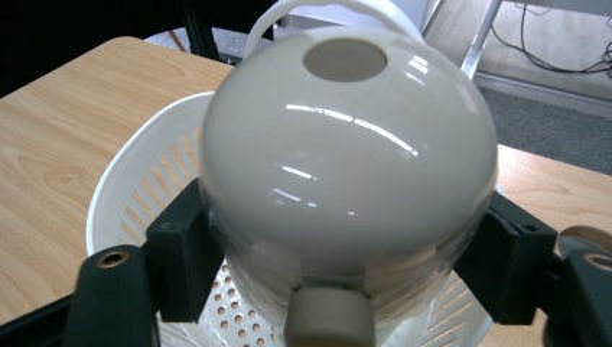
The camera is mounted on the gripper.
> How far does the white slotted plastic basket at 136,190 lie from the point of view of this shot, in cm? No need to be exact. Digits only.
15
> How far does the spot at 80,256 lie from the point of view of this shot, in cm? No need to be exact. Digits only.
21
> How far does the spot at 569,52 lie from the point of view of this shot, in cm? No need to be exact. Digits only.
156
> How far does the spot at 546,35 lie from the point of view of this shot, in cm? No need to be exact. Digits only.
168
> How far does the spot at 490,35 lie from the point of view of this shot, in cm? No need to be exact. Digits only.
169
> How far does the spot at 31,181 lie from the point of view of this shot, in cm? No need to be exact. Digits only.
26
